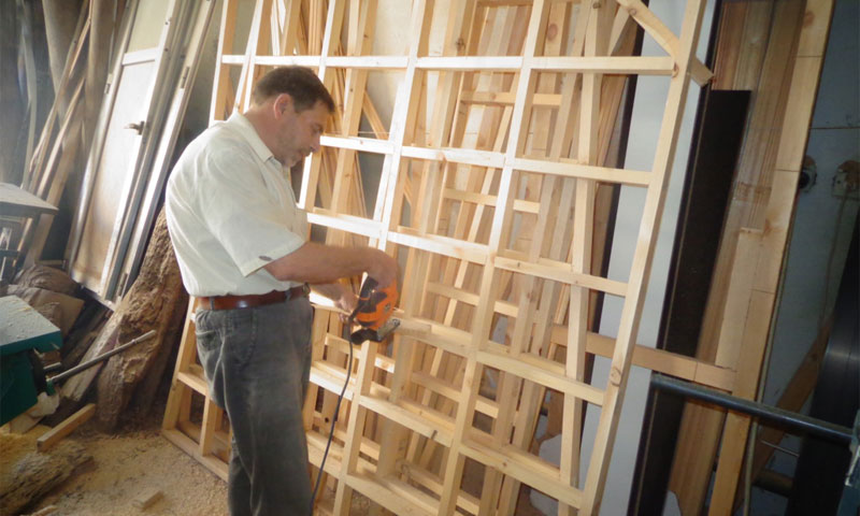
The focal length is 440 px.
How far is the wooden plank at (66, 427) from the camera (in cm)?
247.5
